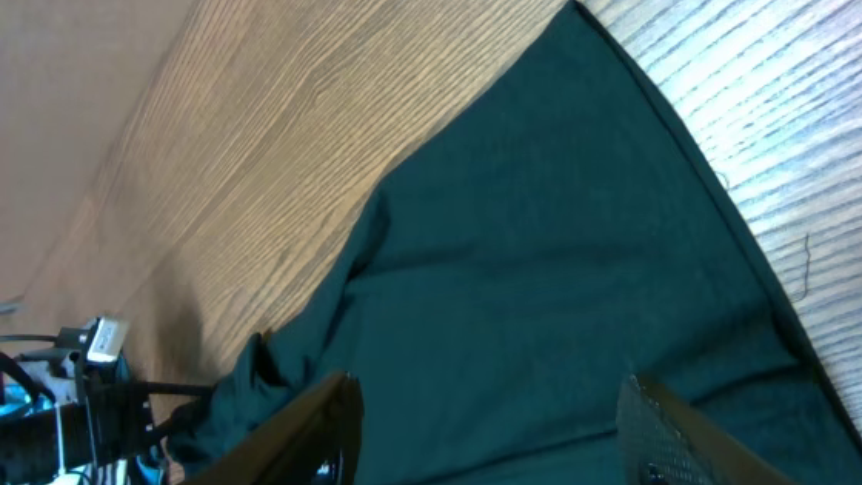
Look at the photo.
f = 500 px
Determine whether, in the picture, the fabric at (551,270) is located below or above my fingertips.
Above.
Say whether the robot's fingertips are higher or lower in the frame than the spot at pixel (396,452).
Higher.
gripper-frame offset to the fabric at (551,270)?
Right by 3.7cm, then down by 8.4cm, then forward by 18.9cm.
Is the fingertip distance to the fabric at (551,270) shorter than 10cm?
No.
